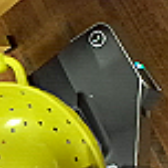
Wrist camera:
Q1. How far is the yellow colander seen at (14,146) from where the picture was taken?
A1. 16.7 cm

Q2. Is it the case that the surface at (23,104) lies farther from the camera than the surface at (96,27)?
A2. no

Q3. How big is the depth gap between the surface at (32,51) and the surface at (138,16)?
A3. 24.5 cm

